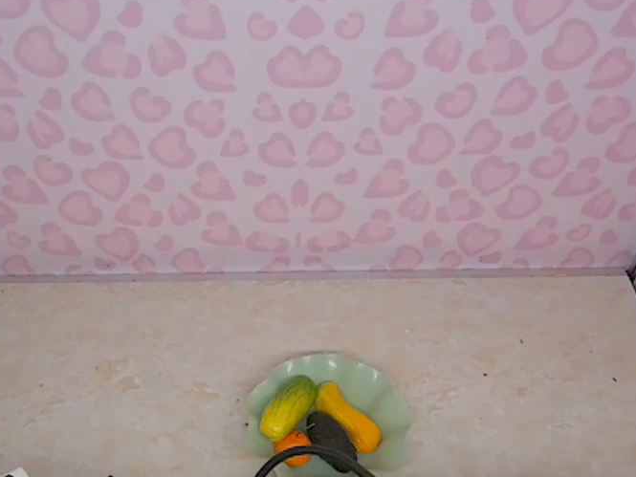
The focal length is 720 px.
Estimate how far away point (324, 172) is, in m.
1.115
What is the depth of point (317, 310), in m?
1.195
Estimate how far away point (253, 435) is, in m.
0.962
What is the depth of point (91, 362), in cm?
112.5
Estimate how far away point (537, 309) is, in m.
1.198
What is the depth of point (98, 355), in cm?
113.9
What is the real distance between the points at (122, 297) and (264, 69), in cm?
44.9
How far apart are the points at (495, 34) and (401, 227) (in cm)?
33.8
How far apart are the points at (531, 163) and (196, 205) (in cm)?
52.9
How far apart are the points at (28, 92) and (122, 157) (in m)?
0.160
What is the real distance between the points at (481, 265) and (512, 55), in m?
0.389
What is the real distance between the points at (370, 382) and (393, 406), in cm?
5.6
